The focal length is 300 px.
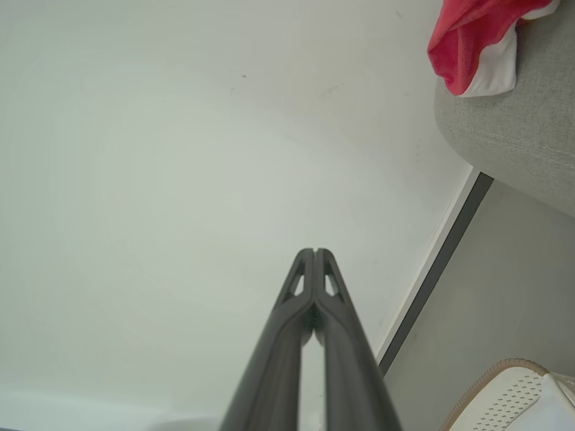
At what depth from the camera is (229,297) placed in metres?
0.781

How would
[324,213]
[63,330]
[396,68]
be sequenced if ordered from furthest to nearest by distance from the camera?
[63,330] → [324,213] → [396,68]

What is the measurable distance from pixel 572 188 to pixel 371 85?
458 mm

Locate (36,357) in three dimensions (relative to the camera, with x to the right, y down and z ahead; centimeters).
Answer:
(-72.5, 40.9, 84.9)

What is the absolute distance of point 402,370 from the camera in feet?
2.671

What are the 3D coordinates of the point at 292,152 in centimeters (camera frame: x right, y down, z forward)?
(1.0, -13.2, 63.4)

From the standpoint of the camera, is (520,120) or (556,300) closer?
(520,120)

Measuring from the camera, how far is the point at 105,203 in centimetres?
67.7

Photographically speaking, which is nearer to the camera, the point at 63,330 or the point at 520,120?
the point at 520,120

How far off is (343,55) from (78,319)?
916 mm

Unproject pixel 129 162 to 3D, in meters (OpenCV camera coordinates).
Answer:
(-0.328, -0.108, 0.643)

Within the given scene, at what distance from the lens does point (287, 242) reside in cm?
71.7

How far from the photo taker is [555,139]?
0.187 metres

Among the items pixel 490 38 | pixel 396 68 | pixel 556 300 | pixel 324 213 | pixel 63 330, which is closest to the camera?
pixel 490 38

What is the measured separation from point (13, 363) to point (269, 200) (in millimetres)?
909

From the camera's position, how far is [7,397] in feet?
2.979

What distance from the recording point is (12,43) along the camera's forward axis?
1.823 ft

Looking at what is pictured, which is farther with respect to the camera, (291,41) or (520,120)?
(291,41)

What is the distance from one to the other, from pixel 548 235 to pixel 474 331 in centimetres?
25.9

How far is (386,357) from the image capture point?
0.865 metres

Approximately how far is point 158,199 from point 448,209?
0.675 m

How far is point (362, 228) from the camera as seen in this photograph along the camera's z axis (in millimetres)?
702

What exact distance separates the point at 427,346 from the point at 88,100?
3.147ft
